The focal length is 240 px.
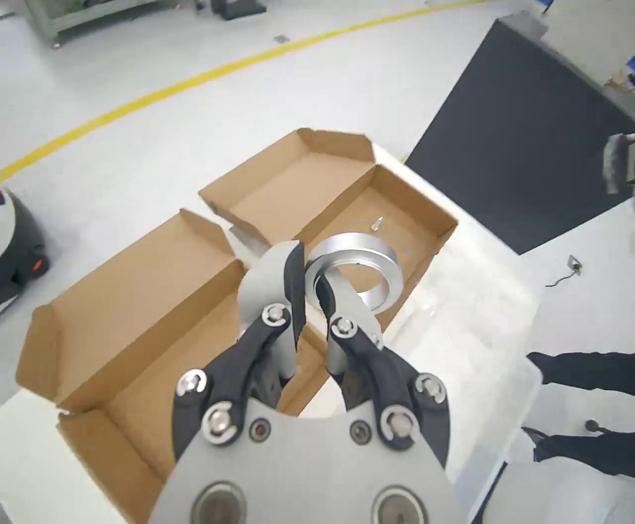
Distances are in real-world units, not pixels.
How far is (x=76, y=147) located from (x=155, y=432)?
1.79 m

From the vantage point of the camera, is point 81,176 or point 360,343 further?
point 81,176

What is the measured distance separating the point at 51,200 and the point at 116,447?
1528 millimetres

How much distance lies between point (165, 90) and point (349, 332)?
2208 millimetres

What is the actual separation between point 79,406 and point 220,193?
1.424 ft

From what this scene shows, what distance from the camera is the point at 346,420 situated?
0.204 feet

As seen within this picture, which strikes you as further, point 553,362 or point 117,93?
point 117,93

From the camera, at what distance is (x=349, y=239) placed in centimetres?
12.1

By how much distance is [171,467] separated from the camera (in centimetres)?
31.4

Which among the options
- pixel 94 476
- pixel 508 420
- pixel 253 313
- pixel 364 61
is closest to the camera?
pixel 253 313

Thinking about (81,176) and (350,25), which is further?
(350,25)

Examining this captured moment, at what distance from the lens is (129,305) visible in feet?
1.27

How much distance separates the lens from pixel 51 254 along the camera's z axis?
1067 millimetres

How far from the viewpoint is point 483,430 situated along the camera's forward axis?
0.39m

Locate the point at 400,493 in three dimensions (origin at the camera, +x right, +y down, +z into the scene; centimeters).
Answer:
(2.0, 5.0, 4.9)

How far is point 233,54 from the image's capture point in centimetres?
185.1

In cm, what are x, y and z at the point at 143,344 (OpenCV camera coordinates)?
(-24.2, 11.4, 33.4)

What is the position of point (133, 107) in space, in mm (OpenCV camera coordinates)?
(-1166, -1046, 1480)

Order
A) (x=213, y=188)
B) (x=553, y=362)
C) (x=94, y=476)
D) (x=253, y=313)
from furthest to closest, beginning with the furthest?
1. (x=553, y=362)
2. (x=213, y=188)
3. (x=94, y=476)
4. (x=253, y=313)

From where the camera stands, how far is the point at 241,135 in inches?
59.70

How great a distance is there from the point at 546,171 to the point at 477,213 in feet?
1.13

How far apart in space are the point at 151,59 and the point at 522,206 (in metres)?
2.62

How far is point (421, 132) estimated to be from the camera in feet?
5.95
